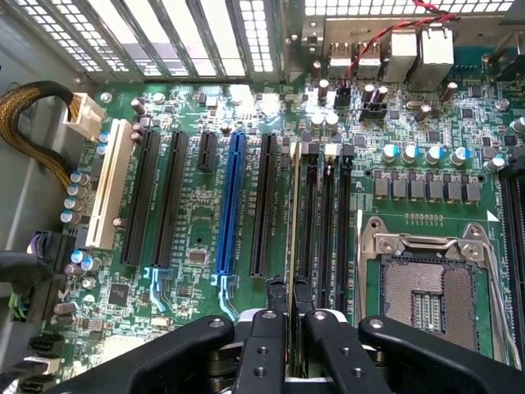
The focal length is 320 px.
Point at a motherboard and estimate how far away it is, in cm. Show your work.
Position in the image: (250, 188)
Endpoints: (67, 229), (504, 214)
Span in the image = √((504 - 67)² + (229 - 214)²) = 437 px
Real span ≈ 27.4 cm
Depth = focal length × real span / span in the image = 320 × 27.4 / 437 = 20.1 cm
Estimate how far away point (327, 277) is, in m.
0.186
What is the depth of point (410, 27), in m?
0.189
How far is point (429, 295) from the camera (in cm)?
17.9
